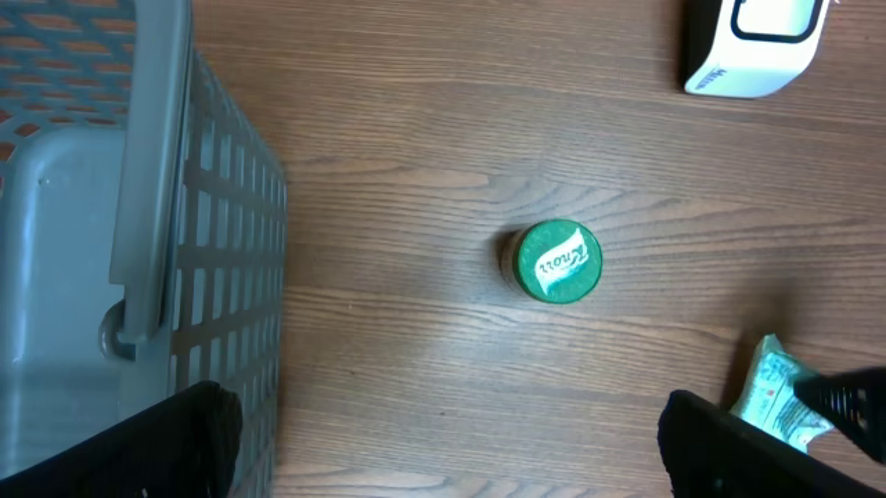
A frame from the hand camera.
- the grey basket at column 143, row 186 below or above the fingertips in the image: above
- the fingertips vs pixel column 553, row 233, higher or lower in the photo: lower
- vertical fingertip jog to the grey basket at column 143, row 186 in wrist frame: up by 3 cm
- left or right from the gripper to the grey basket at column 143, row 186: left
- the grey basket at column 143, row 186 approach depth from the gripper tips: 7 cm
